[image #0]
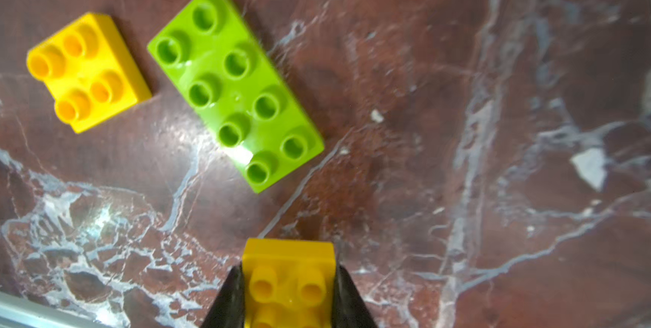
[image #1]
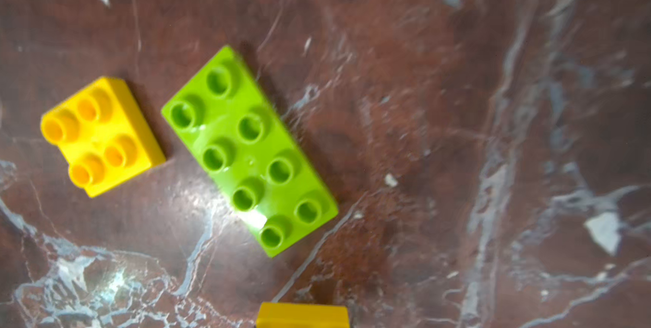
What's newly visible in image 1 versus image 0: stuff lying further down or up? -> up
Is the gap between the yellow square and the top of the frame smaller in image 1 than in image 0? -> no
